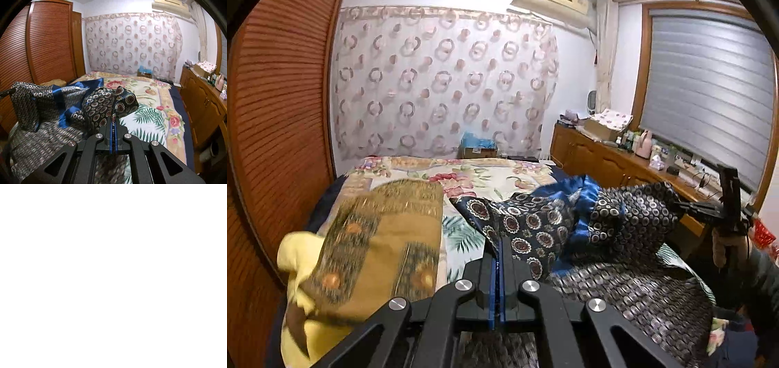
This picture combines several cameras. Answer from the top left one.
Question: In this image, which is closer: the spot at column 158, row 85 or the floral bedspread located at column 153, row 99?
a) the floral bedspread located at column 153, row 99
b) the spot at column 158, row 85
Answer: a

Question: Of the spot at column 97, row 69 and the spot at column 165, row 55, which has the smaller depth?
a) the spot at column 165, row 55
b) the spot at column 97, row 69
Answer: a

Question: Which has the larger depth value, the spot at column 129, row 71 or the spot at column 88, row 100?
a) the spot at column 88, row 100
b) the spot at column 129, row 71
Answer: b

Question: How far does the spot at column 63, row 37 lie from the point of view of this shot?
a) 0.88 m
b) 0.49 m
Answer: a

